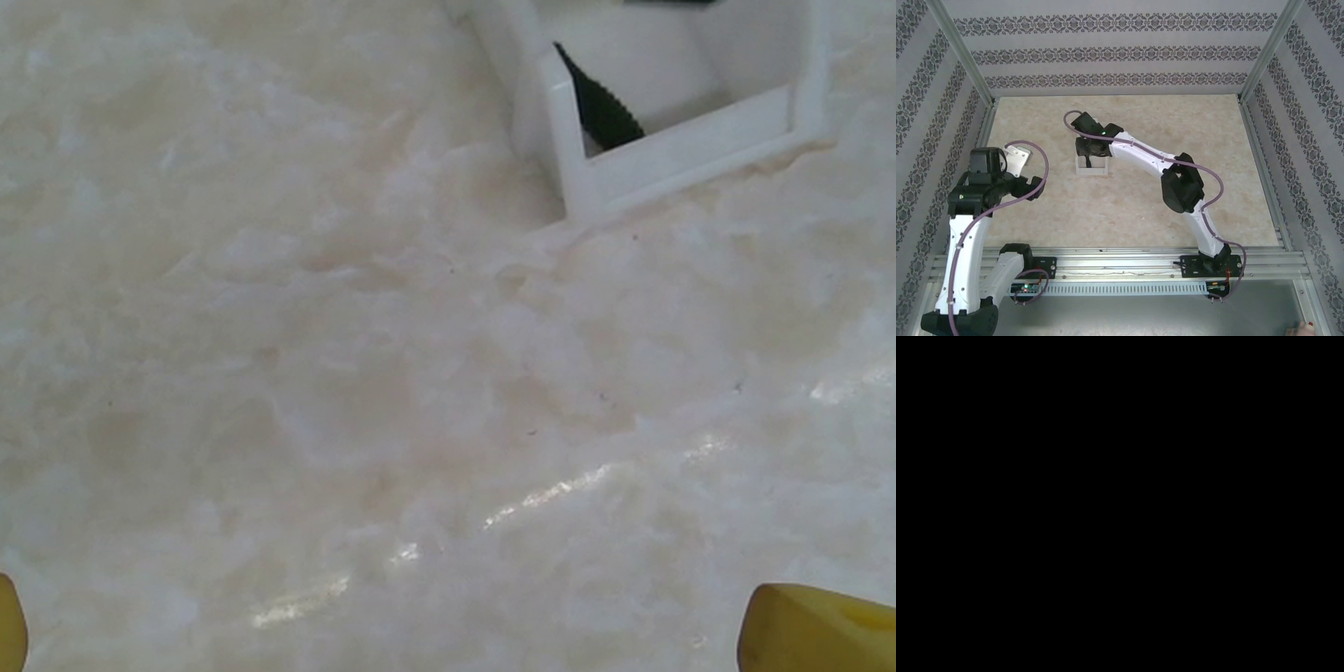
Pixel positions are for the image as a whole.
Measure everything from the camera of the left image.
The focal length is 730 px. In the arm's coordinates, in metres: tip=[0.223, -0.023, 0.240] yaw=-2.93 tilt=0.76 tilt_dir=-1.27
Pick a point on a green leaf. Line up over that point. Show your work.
Green leaf: pixel (595, 98)
Going straight down, the gripper lands at: (423, 588)
Offset right in the image: about 0.085 m
Offset up in the image: about 0.224 m
Image right, in the arm's axes = (cos(yaw), sin(yaw)) = (cos(-2.93), sin(-2.93)) = (-0.978, -0.210)
Image up, in the arm's axes = (-sin(yaw), cos(yaw)) = (0.210, -0.978)
Move = offset right * image right + offset up * image up = 0.085 * (-0.978, -0.210) + 0.224 * (0.210, -0.978) = (-0.036, -0.237) m
Target = tip + move = (0.223, -0.023) + (-0.036, -0.237) = (0.187, -0.260) m
Length of the move = sqrt((-0.036)^2 + (-0.237)^2) = 0.240 m
Lined up to begin with (within 0.02 m)? 0.240 >= 0.02, so no
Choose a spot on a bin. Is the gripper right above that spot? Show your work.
Bin: pixel (684, 134)
Going straight down, the gripper lands at: (423, 588)
Offset right in the image: about 0.115 m
Offset up in the image: about 0.186 m
Image right, in the arm's axes = (cos(yaw), sin(yaw)) = (cos(-2.93), sin(-2.93)) = (-0.978, -0.210)
Image up, in the arm's axes = (-sin(yaw), cos(yaw)) = (0.210, -0.978)
Move = offset right * image right + offset up * image up = 0.115 * (-0.978, -0.210) + 0.186 * (0.210, -0.978) = (-0.073, -0.206) m
Target = tip + move = (0.223, -0.023) + (-0.073, -0.206) = (0.150, -0.229) m
Length of the move = sqrt((-0.073)^2 + (-0.206)^2) = 0.219 m
Lined up (within 0.02 m)? 0.219 >= 0.02, so no
